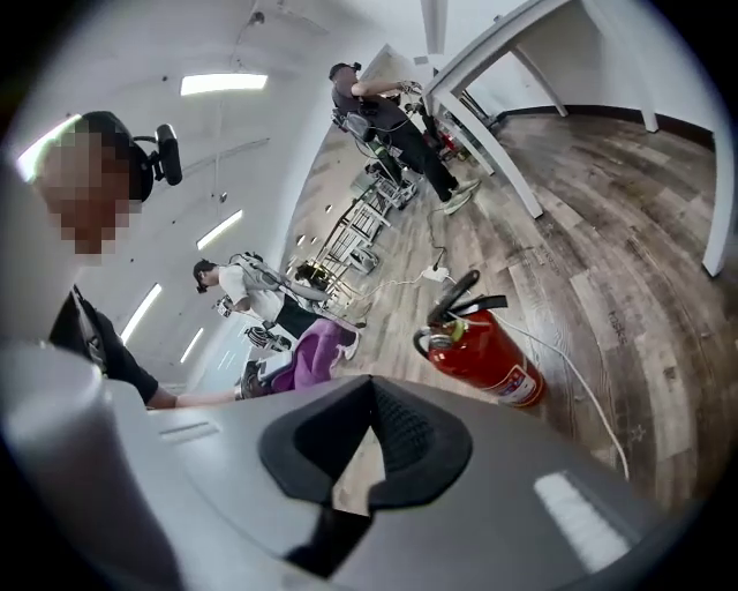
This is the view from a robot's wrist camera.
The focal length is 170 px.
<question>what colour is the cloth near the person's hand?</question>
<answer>purple</answer>
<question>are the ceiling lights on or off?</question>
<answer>on</answer>
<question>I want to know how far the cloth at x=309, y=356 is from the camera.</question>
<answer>Its depth is about 21.4cm.</answer>
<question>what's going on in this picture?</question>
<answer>a fisheye view from a gripper in a white room with a wood-look floor, showing a fire extinguisher, a purple cloth and a few people wearing head-mounted gear, some working with equipment.</answer>
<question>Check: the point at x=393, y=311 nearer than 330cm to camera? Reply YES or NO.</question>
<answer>YES.</answer>
